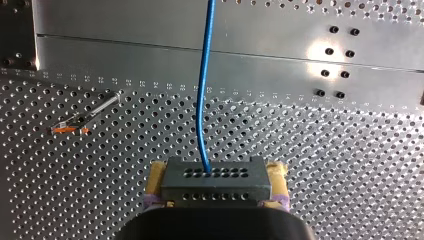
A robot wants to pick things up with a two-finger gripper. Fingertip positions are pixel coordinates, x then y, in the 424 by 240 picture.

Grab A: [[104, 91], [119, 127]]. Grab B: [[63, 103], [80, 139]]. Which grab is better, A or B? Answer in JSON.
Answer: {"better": "B", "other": "misses"}

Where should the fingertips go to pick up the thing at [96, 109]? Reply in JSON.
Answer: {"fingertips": [[38, 122], [115, 122]]}

